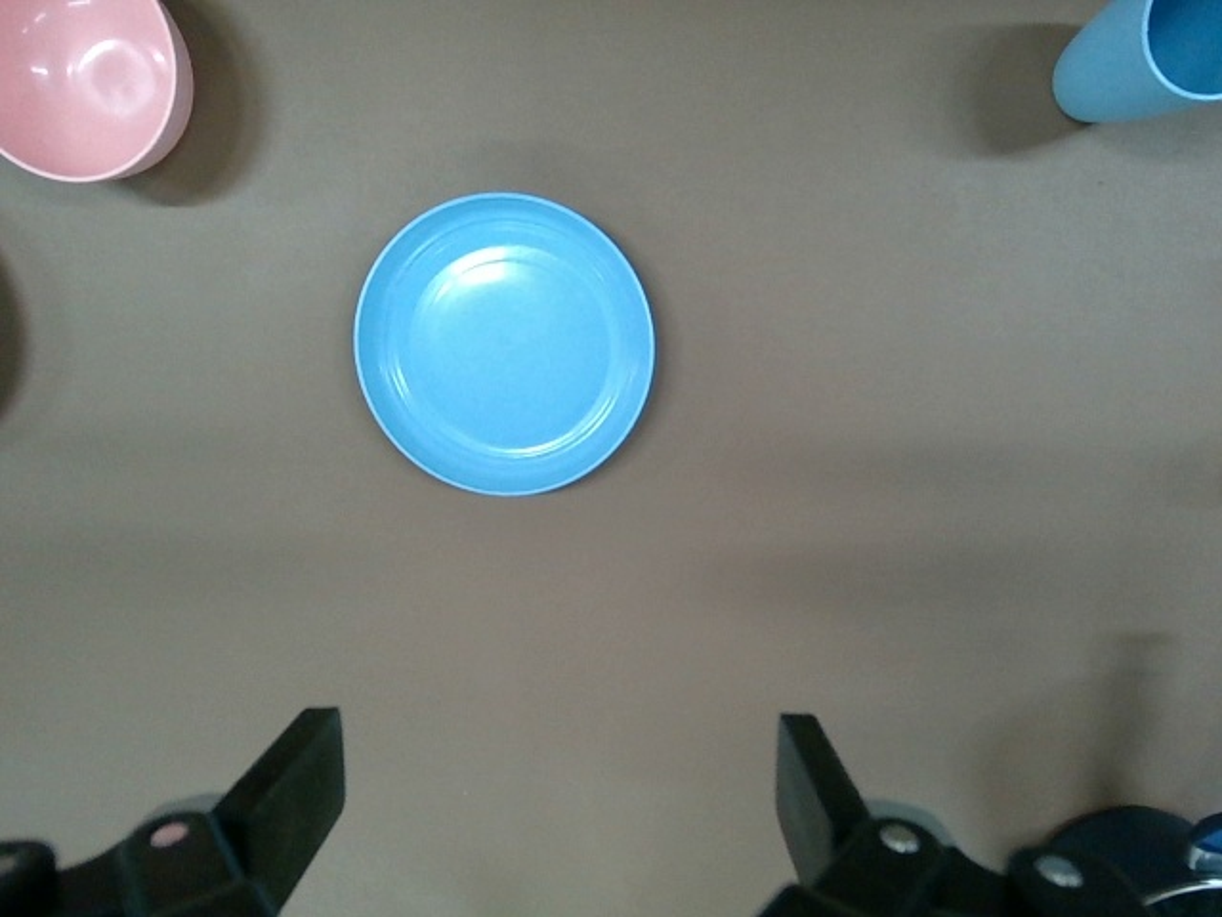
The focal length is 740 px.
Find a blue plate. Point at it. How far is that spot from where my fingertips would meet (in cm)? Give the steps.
Where the fingertips would meet: pixel (567, 730), depth: about 16.4 cm
Blue plate: pixel (506, 344), depth: about 50.6 cm
Ahead = object depth - fingertip depth = 50.6 - 16.4 = 34.2 cm
Right of the fingertips: about -6.4 cm
Down from the fingertips: about -13.9 cm
Straight-line distance = sqrt(ahead^2 + right^2 + down^2) = sqrt(34.2^2 + (-6.4)^2 + (-13.9)^2) = 37.5 cm
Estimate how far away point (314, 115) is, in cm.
48.1
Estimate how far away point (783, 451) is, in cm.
52.4
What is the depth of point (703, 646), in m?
0.558
